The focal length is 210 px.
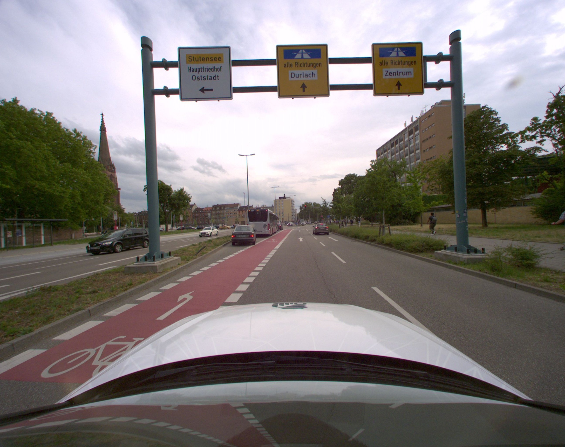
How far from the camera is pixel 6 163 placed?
847 inches

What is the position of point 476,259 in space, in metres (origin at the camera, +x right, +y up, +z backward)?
(6.01, -1.17, -6.70)

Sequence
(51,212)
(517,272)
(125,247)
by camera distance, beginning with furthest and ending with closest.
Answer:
(51,212) > (125,247) > (517,272)

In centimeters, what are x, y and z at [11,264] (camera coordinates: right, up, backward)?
(-1568, -239, -1207)

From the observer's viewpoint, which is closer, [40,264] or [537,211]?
[40,264]

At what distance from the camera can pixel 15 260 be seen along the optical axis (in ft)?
44.6

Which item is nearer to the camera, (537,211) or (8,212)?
(537,211)

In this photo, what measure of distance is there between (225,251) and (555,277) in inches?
479

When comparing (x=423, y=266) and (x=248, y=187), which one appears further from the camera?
(x=248, y=187)

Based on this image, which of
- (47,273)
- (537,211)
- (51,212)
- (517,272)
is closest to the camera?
(517,272)

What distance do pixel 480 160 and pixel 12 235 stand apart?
42.8m

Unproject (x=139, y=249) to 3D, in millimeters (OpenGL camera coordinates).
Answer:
(-11637, -2084, -16691)

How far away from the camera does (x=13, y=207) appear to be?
1098 inches

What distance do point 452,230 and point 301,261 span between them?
16652 mm

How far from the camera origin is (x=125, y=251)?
15.0 metres

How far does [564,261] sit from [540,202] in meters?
24.2

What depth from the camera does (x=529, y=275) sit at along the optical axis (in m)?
5.28

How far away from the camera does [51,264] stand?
1078 centimetres

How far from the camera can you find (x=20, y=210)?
30867 millimetres

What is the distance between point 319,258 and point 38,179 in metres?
36.5

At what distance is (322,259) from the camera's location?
884cm

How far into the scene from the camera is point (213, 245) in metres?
13.8

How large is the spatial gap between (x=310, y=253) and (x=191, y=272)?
18.6 feet
